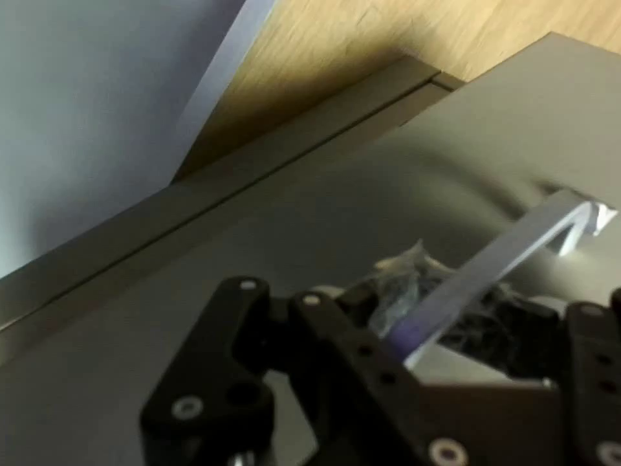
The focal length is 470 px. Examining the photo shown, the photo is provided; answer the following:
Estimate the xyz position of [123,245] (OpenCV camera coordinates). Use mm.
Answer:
(-122, 8, 312)

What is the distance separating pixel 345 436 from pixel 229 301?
0.154ft

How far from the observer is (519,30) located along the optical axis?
1.609 ft

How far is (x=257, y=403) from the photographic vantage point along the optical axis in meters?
0.088

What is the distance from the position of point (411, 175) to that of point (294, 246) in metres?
0.067

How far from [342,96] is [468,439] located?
344mm

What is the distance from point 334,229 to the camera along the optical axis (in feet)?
0.658

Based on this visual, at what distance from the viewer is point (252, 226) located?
8.12 inches

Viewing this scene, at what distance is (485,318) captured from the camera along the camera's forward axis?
4.76 inches

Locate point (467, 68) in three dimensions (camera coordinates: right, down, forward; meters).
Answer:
(0.157, -0.165, 0.474)

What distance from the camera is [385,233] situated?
0.645 ft

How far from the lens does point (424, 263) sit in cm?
15.0

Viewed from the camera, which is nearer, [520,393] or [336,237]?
[520,393]

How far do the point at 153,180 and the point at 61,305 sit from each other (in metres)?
0.114

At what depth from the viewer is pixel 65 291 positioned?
29.3 centimetres

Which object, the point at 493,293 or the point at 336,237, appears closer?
the point at 493,293

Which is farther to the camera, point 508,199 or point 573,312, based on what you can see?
point 508,199

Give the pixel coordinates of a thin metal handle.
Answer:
(507,249)
